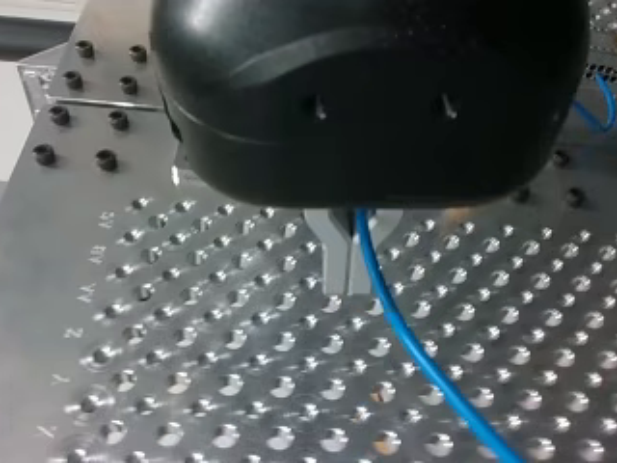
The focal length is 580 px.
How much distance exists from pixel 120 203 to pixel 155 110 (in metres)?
0.07

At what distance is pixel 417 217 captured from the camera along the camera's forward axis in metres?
0.29

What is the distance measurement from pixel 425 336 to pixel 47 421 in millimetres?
151

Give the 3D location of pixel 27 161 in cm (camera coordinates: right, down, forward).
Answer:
(-13.7, -3.4, 28.8)

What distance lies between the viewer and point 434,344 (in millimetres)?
248

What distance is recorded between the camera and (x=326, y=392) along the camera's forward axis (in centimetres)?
22.8

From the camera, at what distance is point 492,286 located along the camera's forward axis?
27.2 cm

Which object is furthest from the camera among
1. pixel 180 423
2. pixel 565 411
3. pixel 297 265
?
pixel 297 265

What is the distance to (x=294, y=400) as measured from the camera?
0.22 m

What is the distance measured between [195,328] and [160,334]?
14 millimetres

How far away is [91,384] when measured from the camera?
0.22m

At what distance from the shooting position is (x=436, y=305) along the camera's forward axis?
261 mm

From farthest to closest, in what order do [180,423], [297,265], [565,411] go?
[297,265]
[565,411]
[180,423]

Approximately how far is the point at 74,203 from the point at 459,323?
7.27 inches

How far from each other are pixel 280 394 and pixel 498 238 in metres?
0.14

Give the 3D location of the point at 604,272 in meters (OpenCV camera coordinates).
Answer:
(0.143, 0.020, 0.285)

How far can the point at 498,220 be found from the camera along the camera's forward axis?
0.30 m

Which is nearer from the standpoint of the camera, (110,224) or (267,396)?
(267,396)

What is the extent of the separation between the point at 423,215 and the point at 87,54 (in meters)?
0.21

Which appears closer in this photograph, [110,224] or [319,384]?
[319,384]

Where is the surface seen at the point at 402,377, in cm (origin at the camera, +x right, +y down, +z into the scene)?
(3.8, 5.9, 23.7)

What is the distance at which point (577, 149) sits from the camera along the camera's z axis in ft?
1.13
